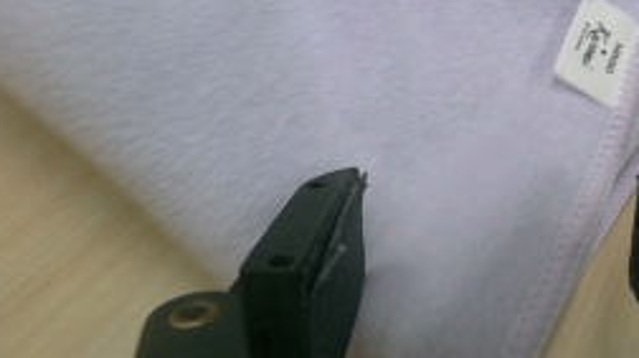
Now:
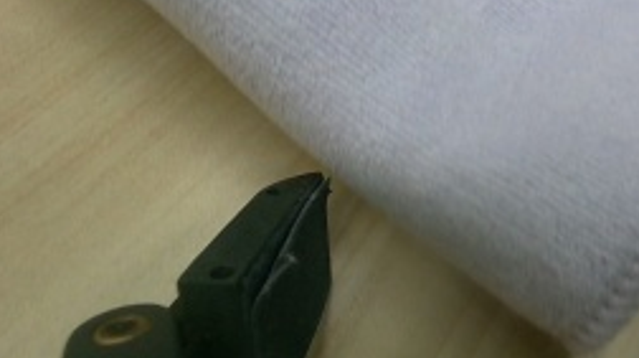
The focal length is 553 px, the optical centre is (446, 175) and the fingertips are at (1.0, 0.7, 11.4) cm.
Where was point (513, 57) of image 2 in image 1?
[402, 202]
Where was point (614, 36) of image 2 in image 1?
[485, 180]
